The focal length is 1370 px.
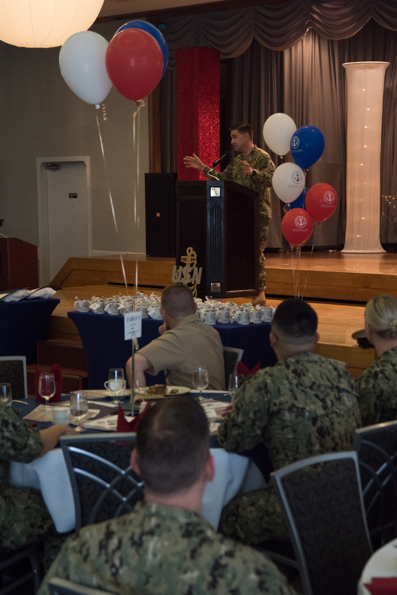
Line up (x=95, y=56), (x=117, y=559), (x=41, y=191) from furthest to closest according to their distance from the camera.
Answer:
(x=41, y=191)
(x=95, y=56)
(x=117, y=559)

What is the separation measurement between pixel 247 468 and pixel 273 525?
1.71 feet

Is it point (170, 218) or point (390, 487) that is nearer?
point (390, 487)

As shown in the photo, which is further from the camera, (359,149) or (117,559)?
(359,149)

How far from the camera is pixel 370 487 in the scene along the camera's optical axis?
4320 millimetres

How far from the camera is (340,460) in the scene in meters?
3.69

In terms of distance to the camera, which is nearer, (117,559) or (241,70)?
(117,559)

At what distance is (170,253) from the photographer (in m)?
17.2

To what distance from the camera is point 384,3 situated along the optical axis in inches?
576

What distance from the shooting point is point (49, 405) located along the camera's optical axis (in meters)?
5.62

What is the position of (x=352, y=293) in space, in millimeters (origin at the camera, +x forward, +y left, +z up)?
(12710, -1427, 33)

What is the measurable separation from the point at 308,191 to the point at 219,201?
2.53ft

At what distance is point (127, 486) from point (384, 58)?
572 inches

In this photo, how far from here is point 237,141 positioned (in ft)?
37.7

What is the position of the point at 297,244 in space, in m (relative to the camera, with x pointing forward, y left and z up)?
(10.79, -0.78, 0.42)

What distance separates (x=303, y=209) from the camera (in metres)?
10.9

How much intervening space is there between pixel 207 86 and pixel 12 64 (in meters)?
4.44

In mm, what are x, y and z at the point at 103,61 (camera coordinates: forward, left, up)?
(8085, 561, 1392)

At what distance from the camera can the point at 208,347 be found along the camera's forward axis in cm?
650

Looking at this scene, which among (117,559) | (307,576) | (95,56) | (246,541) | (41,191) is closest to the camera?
(117,559)

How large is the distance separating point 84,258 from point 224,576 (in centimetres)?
1499

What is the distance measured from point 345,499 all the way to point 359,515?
91 mm

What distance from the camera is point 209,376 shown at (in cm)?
649
